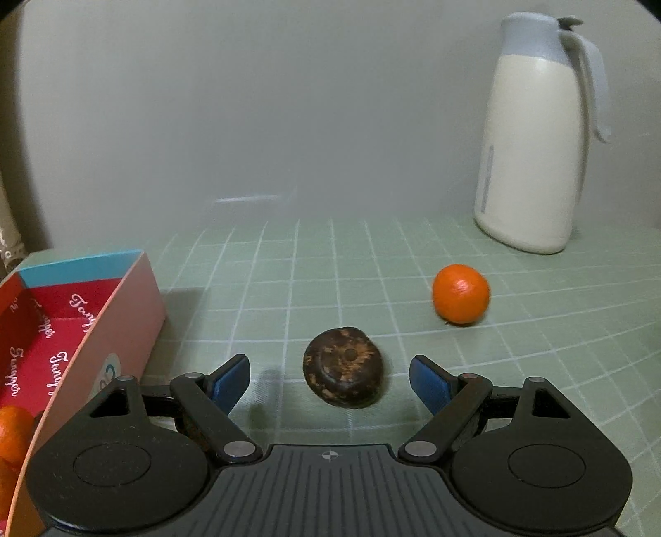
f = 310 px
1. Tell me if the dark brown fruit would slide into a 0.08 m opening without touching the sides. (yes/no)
yes
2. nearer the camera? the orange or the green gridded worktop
the orange
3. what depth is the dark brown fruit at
0.143 m
